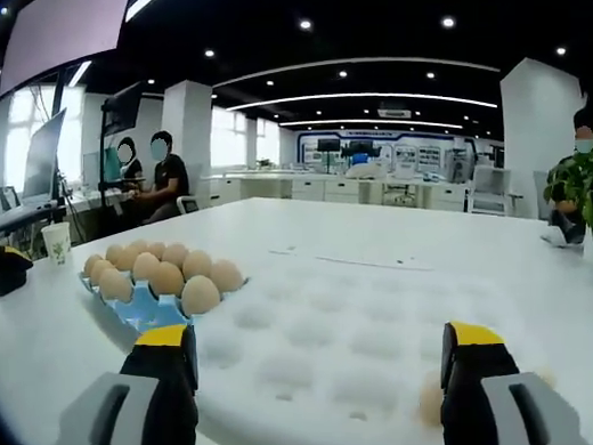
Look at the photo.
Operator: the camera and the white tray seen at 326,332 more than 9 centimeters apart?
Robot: Yes
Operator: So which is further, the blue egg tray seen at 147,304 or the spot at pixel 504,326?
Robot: The blue egg tray seen at 147,304
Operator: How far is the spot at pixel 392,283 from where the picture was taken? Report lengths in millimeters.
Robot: ~253 millimeters
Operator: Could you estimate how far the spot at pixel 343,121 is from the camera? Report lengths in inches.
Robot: ~220 inches
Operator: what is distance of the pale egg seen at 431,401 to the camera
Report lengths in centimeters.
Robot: ~9 centimeters
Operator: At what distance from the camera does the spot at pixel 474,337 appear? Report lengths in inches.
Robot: ~3 inches
